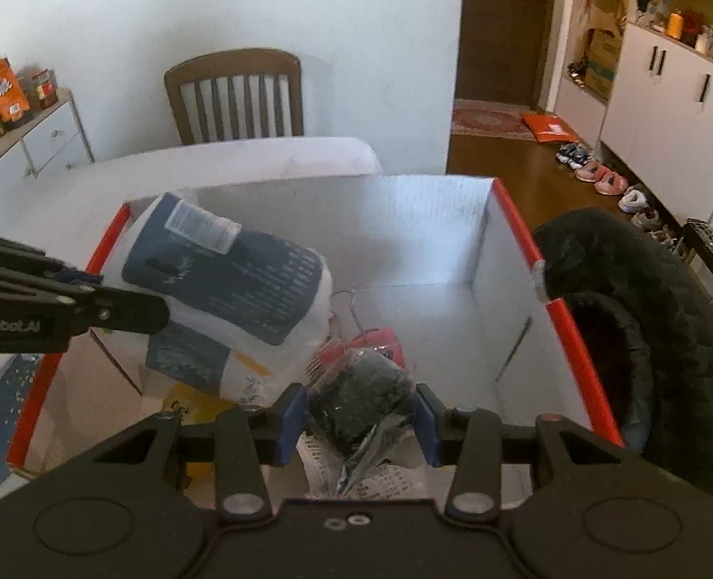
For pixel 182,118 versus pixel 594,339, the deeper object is pixel 182,118.
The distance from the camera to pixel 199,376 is 0.177 meters.
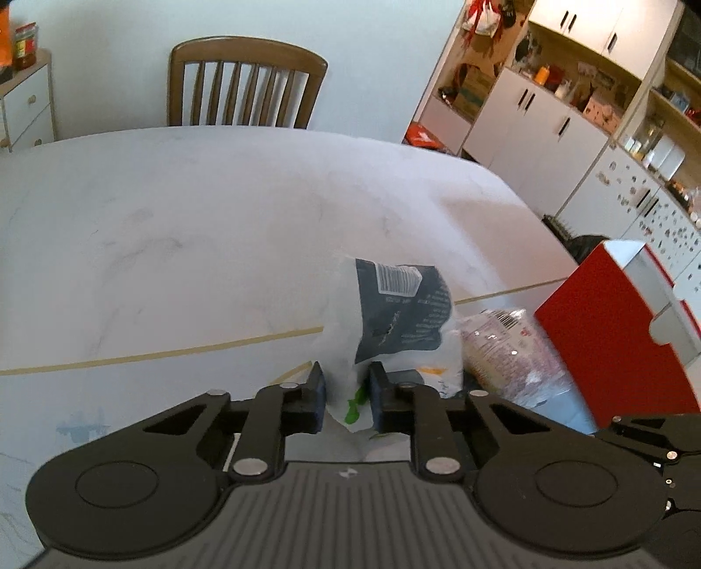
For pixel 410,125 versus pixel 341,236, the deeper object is pixel 410,125.
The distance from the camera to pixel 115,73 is 0.602 meters.
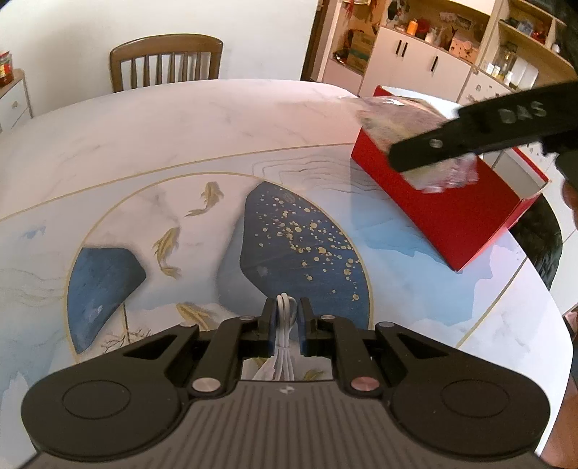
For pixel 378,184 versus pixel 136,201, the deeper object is pixel 378,184.
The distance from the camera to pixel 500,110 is 0.074 meters.
